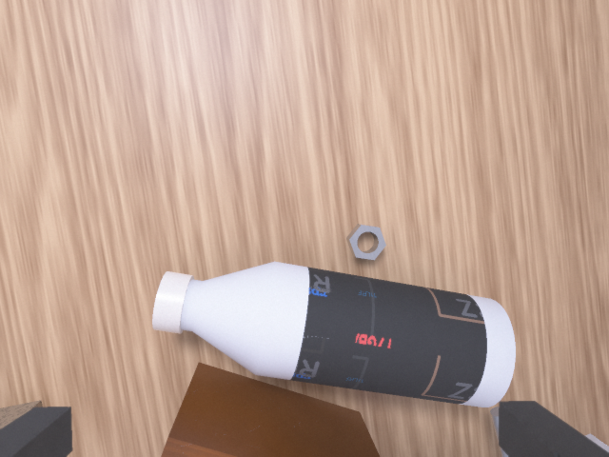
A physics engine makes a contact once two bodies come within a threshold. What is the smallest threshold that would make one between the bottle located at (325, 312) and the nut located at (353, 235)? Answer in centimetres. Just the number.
1.3

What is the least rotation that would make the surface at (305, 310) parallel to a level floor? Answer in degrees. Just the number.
27

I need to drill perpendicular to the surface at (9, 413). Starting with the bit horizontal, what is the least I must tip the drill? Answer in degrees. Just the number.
0

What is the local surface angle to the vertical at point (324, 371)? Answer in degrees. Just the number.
59

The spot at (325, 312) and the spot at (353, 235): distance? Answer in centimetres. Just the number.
6.0

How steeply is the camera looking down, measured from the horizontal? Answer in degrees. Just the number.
83

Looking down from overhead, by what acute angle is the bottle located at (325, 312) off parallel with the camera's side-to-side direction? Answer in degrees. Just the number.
11

